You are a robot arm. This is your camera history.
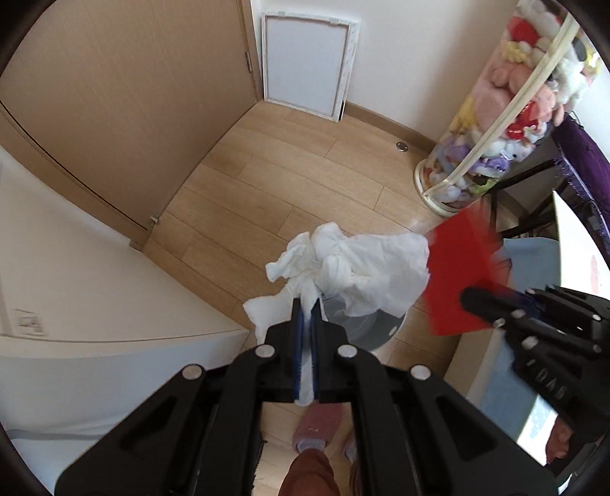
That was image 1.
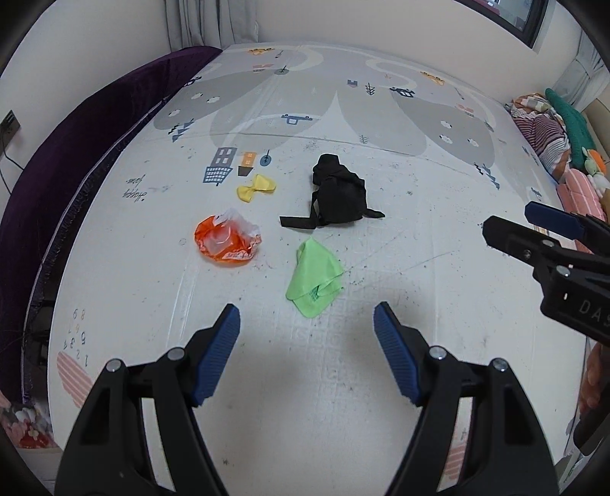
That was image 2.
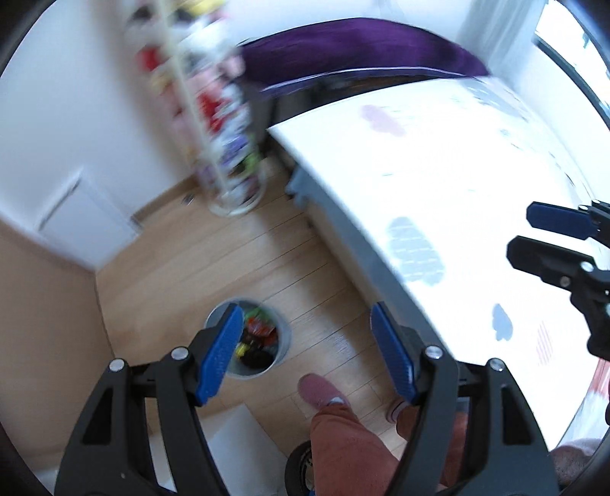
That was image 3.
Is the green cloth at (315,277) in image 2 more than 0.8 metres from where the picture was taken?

No.

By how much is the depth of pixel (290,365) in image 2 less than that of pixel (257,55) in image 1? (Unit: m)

0.447 metres.

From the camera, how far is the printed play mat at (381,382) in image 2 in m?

0.281 metres.

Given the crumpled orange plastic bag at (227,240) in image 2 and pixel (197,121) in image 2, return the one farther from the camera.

Pixel (197,121) in image 2.

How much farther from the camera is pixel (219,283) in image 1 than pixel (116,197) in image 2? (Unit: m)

0.319 metres.

